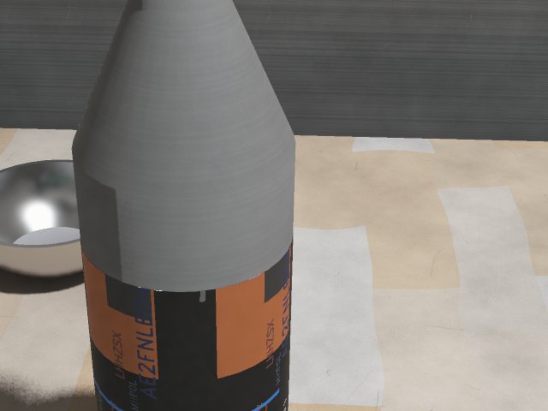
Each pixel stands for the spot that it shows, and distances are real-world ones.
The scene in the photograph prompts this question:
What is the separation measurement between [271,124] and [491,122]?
0.642 meters

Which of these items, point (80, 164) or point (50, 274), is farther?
point (50, 274)

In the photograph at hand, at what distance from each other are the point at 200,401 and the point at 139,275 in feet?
0.182

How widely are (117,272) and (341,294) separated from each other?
0.270 metres

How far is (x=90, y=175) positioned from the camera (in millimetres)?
328

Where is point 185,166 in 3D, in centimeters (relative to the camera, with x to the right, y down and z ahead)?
(-2.7, -1.2, 31.7)

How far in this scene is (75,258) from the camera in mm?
571

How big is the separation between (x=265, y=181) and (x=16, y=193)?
0.348 m

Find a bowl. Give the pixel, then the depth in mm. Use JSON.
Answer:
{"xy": [39, 220], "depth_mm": 643}

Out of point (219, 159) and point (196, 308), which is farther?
point (196, 308)

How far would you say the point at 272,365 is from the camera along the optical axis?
1.224 ft

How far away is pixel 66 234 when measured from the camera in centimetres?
63.7

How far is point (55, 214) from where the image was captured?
2.120 ft

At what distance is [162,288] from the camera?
1.103ft

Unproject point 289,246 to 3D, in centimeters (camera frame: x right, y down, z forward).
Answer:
(0.6, 1.4, 36.1)

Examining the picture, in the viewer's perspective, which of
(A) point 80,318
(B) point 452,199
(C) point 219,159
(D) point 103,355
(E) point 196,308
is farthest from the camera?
(B) point 452,199

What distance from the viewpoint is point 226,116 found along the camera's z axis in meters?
0.319

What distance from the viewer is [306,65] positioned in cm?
91.7
